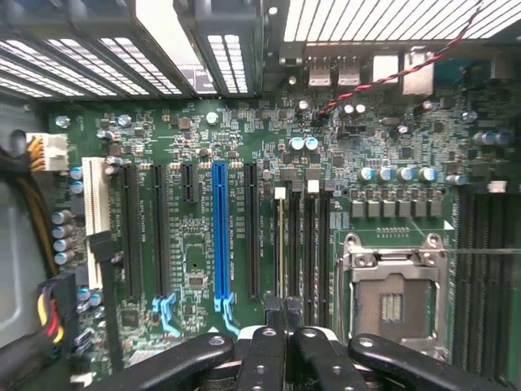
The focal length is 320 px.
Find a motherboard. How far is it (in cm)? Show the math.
Position in the image: (234, 204)
Endpoints: (56, 239), (459, 217)
Apparent span = √((459 − 56)² + (239 − 217)²) = 404 px
True span ≈ 27.4 cm
Depth = focal length × true span / apparent span = 320 × 27.4 / 404 = 21.7 cm
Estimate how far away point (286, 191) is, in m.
0.214
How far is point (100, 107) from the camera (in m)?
0.213
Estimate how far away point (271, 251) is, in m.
0.220
